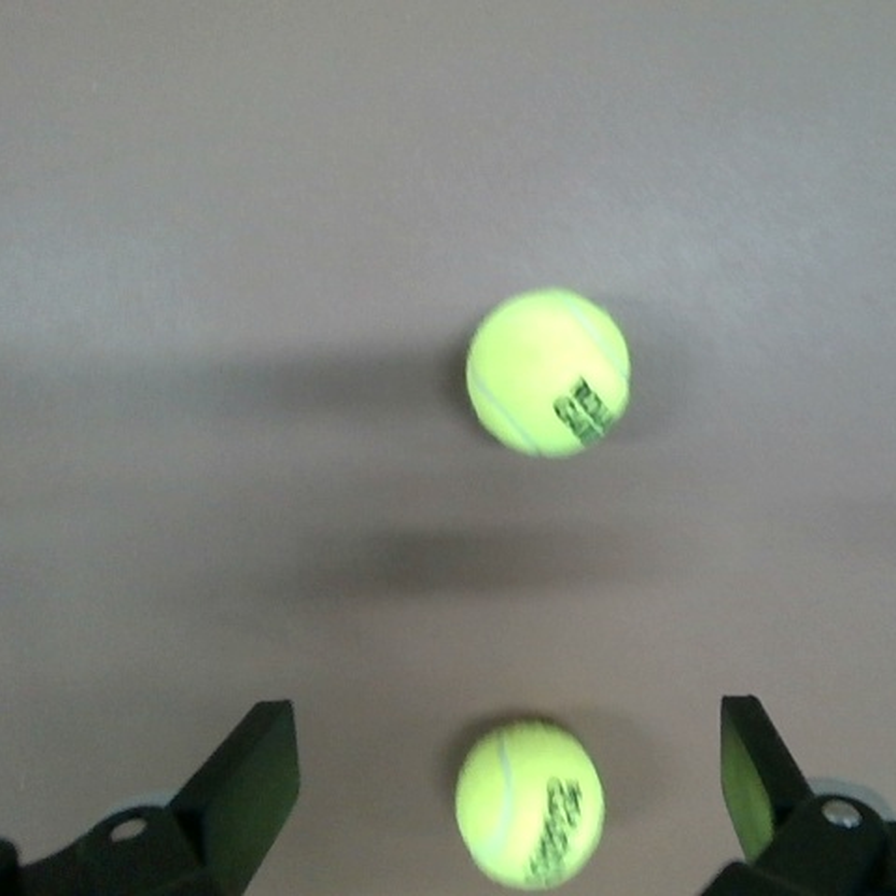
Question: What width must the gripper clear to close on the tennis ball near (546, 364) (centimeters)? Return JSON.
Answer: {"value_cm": 6.6}

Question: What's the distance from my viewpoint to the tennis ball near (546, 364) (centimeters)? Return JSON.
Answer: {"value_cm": 28.3}

